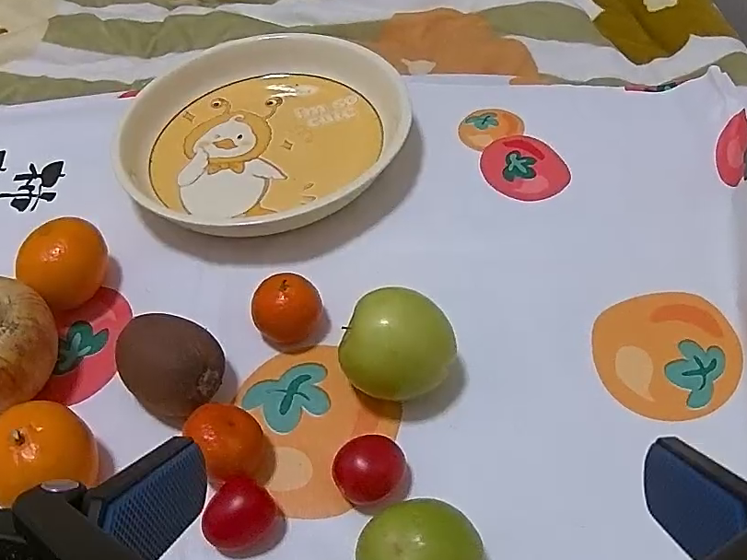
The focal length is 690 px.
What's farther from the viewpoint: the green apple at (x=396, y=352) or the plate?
The plate is deeper.
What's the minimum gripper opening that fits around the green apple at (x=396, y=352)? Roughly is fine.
My estimate is 0.05m.
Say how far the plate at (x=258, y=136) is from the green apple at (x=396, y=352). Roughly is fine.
~0.22m
